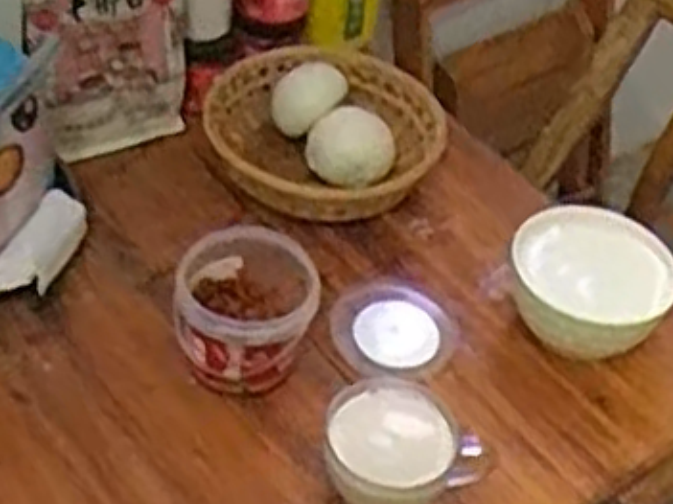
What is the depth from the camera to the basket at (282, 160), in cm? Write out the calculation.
Edge pixels: (202, 130), (449, 130)
Real span across the view ≈ 26.3 cm
Span in pixels = 449 - 202 = 247 px
Focal length ≈ 1220 px
Distance = focal length · real span / span in pixels = 1220 · 26.3 / 247 = 129.9 cm
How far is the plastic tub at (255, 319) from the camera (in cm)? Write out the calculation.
Edge pixels: (246, 224), (246, 393)
Real span across the view ≈ 14.6 cm
Span in pixels = 393 - 224 = 169 px
Distance = focal length · real span / span in pixels = 1220 · 14.6 / 169 = 105.4 cm
